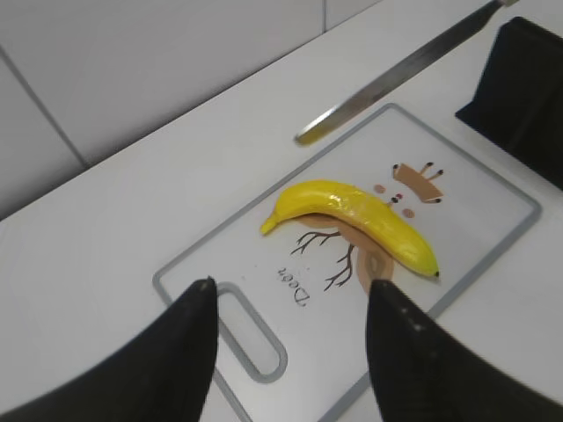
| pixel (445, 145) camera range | 52 centimeters |
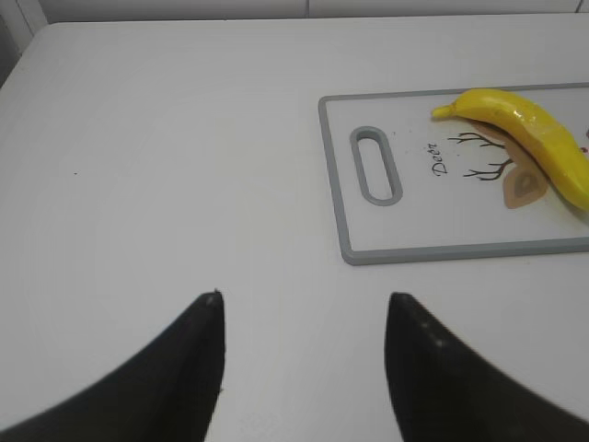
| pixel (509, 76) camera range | 56 centimeters |
